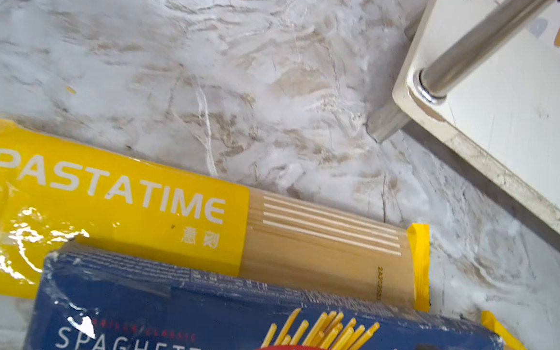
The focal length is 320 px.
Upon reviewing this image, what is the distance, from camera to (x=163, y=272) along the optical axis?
158 mm

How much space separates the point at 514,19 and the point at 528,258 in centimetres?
23.5

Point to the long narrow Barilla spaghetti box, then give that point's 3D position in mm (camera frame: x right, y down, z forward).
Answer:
[248, 332], at (-17, 76, 164)

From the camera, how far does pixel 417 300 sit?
24.2 cm

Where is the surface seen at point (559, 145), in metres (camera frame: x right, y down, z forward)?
(0.242, -0.023, 0.306)

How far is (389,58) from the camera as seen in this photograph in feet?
1.221

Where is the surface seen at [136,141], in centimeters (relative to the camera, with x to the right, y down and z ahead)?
(-10.2, -2.2, 22.2)

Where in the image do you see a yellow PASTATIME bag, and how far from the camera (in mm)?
(96, 207), 174 mm

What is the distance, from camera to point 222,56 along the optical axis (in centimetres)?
28.1

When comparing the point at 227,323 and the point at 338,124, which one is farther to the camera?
the point at 338,124

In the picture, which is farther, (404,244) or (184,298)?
(404,244)

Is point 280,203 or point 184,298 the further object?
point 280,203

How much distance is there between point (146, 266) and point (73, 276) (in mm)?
32

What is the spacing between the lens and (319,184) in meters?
0.271

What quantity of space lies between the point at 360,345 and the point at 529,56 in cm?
33.0

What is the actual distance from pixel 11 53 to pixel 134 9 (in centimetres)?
9.7

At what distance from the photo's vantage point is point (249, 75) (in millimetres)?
285

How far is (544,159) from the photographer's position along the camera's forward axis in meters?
0.290

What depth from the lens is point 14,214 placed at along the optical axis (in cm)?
15.9
